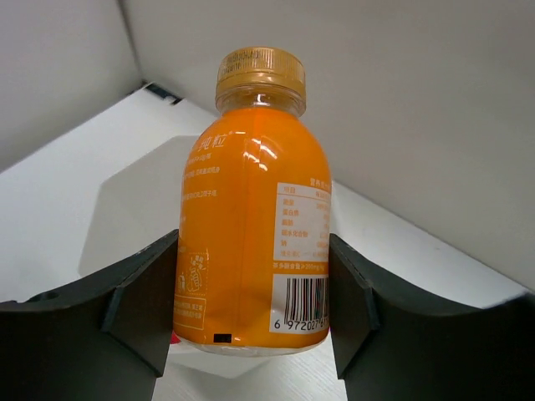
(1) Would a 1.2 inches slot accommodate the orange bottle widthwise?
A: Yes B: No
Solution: B: No
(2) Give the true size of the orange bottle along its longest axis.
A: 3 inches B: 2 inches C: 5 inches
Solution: C: 5 inches
